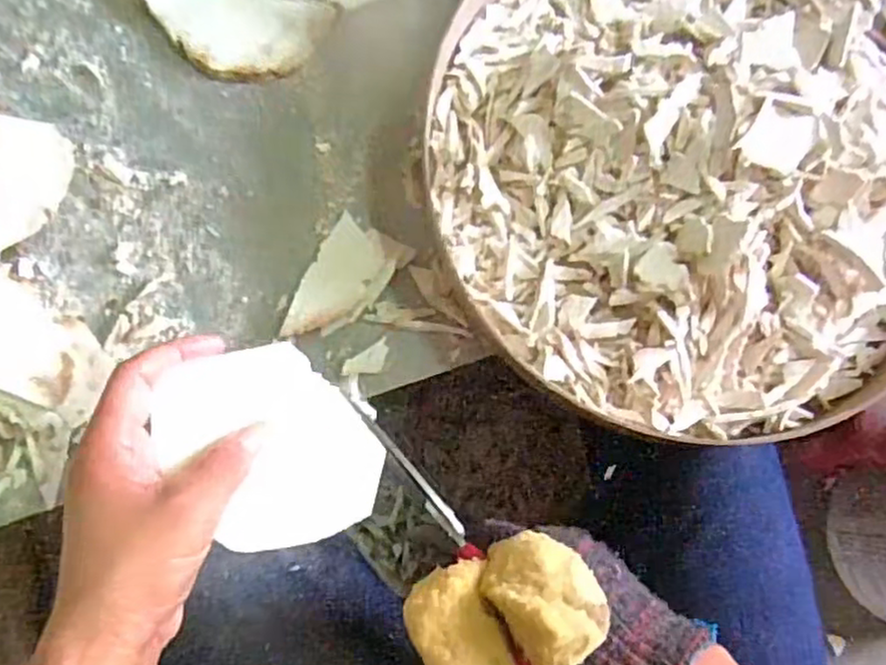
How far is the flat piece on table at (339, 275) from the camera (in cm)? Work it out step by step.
Edges: (357, 220), (283, 338)
Actual span ≈ 7.7 cm
Span in pixels = √((357 − 283)² + (338 − 220)²) = 139 px
Focal length ≈ 700 px
Depth = focal length × actual span / span in pixels = 700 × 7.7 / 139 = 38.8 cm
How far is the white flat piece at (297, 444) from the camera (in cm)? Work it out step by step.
Edges: (152, 449), (385, 449)
Actual span ≈ 10.9 cm
Span in pixels = 385 − 152 = 233 px
Depth = focal length × actual span / span in pixels = 700 × 10.9 / 233 = 32.7 cm
